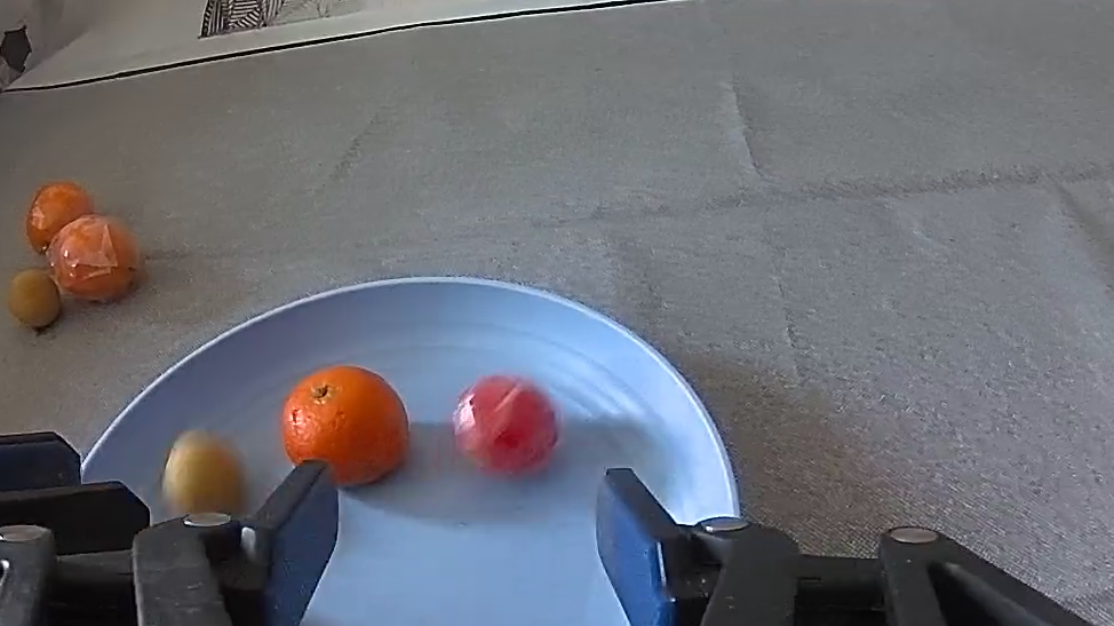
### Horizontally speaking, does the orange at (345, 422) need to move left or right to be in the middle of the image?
Right

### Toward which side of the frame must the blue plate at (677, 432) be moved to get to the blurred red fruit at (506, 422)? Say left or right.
Left

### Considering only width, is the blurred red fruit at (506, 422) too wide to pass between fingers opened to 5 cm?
No

